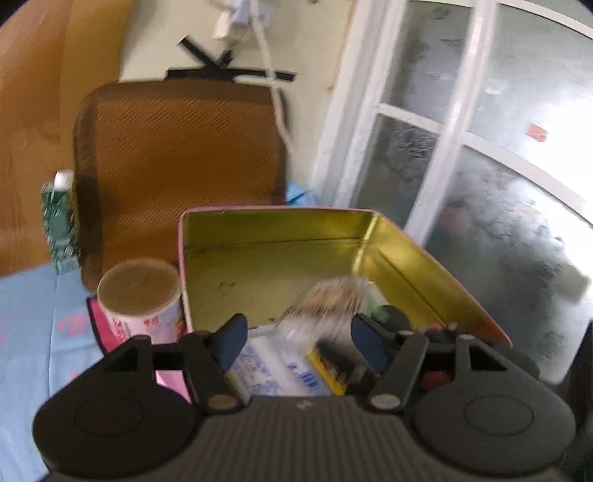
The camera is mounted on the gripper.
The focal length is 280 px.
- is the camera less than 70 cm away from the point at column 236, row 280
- yes
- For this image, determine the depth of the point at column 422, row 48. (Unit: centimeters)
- around 37.4 cm
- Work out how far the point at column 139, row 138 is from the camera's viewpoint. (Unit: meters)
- around 0.314 m
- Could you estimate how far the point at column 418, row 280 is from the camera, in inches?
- around 14.7 in
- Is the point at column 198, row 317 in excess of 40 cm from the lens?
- no
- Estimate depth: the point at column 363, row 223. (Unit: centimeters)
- around 44.0 cm
